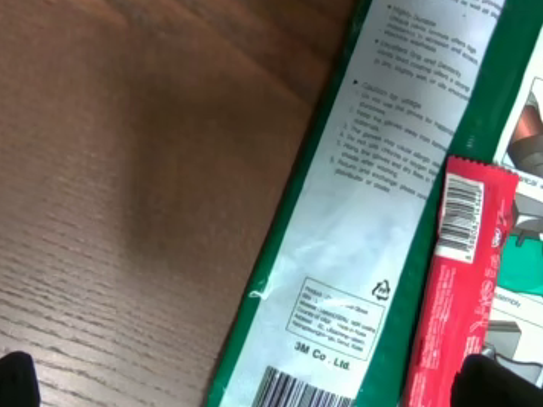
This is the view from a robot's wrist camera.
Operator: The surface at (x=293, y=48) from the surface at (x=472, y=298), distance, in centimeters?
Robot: About 12.2 centimeters.
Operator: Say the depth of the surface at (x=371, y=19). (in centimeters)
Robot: Estimated at 19.9 centimeters.
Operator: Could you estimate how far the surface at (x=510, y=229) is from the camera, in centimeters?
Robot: Looks like 20.4 centimeters.
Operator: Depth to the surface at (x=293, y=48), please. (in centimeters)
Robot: Looks like 20.4 centimeters.
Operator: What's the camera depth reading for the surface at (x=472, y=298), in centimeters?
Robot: Maybe 19.6 centimeters.
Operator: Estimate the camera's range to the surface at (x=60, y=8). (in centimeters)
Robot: Maybe 18.6 centimeters.
